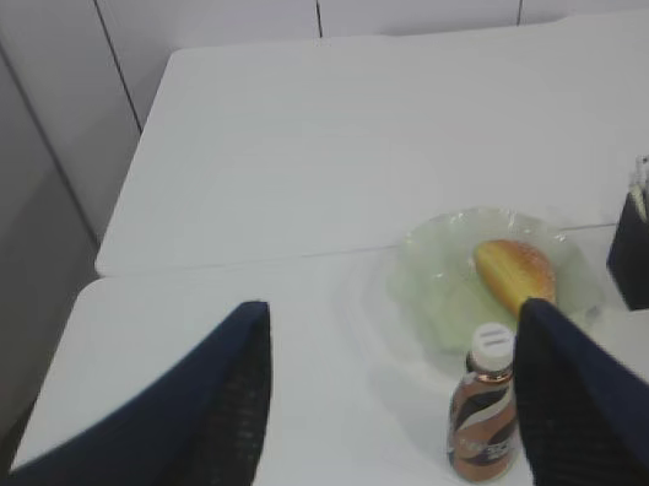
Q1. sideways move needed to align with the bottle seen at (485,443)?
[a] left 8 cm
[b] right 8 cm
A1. b

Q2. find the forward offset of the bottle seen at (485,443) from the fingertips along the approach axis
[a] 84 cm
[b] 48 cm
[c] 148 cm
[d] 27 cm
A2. d

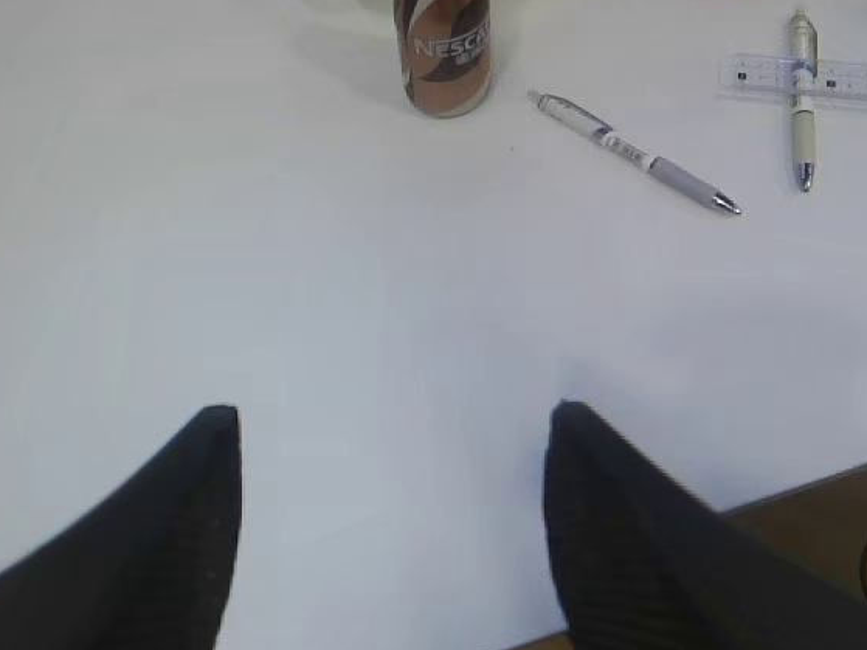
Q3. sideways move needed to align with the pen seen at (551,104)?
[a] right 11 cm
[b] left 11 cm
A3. a

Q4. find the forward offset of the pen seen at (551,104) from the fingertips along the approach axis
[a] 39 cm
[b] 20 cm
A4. a

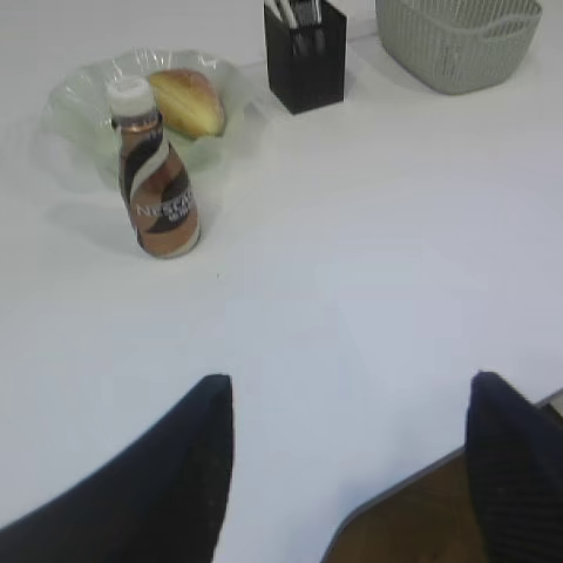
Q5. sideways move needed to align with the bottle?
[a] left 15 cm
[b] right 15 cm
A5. a

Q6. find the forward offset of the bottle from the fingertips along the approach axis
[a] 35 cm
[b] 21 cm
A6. a

